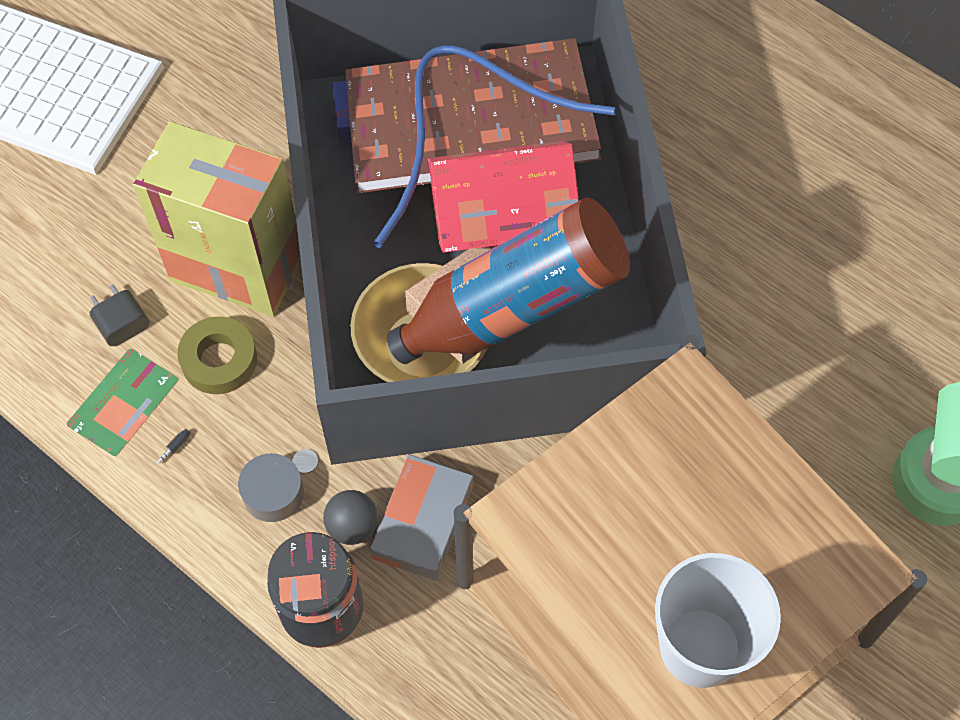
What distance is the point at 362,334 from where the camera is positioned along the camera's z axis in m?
1.252

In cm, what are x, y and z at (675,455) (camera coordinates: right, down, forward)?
(14.0, 6.8, 106.2)

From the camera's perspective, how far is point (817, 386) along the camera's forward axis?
1260mm

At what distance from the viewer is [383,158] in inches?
49.65

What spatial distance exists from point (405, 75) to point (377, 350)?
9.96 inches

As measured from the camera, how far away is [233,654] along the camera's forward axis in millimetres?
1882

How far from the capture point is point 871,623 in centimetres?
111.9

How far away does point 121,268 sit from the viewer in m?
1.312

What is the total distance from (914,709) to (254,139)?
2.471ft

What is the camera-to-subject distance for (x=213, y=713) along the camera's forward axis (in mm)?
1850

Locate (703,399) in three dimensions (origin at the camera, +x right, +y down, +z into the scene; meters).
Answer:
(0.162, 0.029, 1.081)

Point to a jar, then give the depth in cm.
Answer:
[315,589], 108.4 cm

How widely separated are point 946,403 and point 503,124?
433 millimetres

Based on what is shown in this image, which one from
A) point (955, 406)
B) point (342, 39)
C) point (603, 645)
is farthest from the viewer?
point (342, 39)

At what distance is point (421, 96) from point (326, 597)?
45.5 cm

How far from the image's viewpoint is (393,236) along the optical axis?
1322 millimetres

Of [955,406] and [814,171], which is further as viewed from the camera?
[814,171]

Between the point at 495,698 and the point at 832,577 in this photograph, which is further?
the point at 495,698
